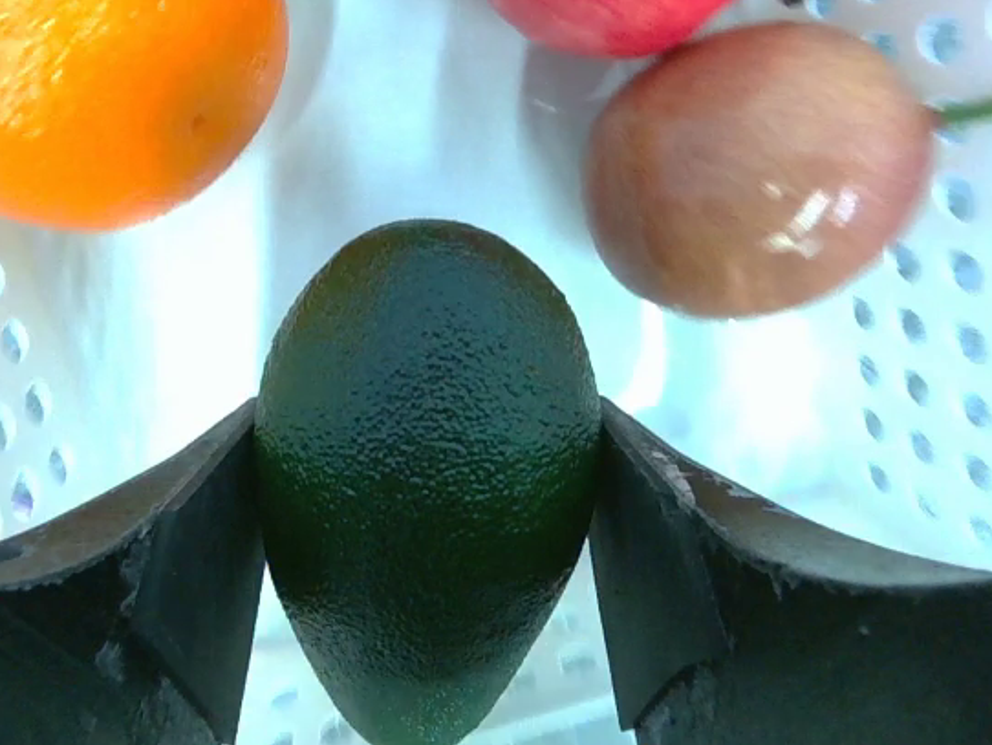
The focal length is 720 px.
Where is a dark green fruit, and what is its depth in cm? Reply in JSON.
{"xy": [425, 432], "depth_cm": 10.3}
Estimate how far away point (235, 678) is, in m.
0.112
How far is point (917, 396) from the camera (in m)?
0.160
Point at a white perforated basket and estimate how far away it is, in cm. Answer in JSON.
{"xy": [28, 365], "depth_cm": 15.9}
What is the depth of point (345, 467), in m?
0.105
